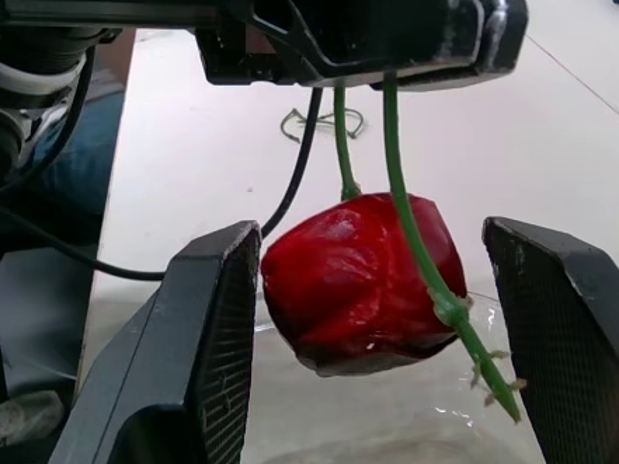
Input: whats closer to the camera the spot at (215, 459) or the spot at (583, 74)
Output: The spot at (215, 459)
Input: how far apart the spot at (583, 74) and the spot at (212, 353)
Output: Around 47.3 centimetres
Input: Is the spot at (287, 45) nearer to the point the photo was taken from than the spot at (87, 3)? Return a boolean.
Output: True
